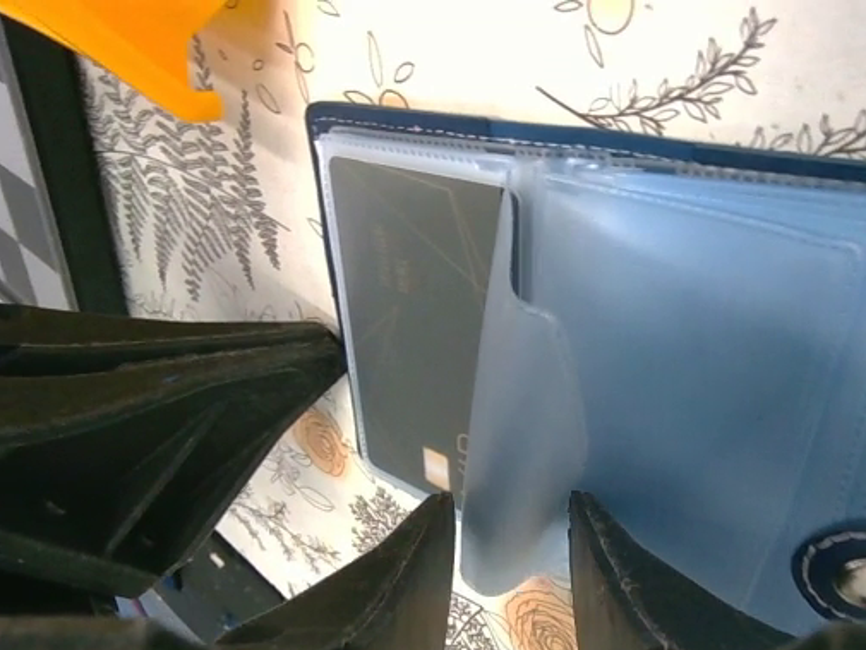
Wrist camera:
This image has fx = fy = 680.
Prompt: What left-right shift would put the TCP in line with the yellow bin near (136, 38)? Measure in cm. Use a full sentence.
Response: I need to move sideways to line up with the yellow bin near (136, 38), and the move is 7.3 centimetres left.

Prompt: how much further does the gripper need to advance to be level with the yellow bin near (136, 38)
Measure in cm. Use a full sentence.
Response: The yellow bin near (136, 38) lies ahead of the gripper tips, along the gripper axis, by 5.8 centimetres.

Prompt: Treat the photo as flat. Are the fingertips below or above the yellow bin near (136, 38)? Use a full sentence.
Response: In the photo, the fingertips are below the yellow bin near (136, 38).

